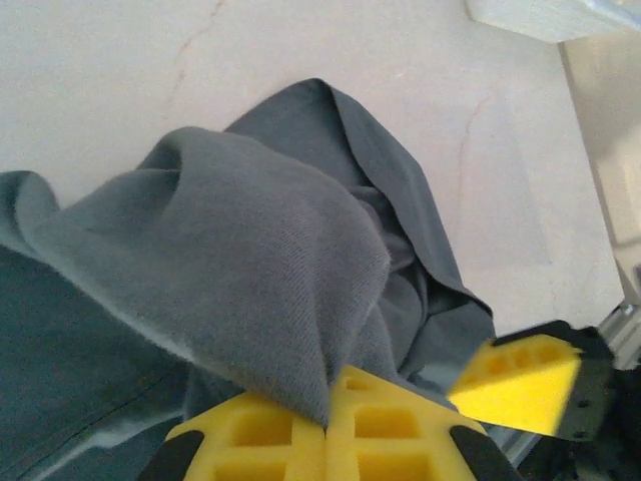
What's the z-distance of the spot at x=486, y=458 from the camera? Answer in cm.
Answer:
about 5.5 centimeters
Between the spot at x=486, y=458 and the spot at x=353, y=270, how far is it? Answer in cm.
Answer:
about 5.0 centimeters
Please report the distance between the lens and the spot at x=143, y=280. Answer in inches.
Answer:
about 3.8 inches
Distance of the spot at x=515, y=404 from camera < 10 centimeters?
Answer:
nope
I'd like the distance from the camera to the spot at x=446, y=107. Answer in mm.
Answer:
about 384 millimeters
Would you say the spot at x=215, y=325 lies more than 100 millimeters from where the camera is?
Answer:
nope
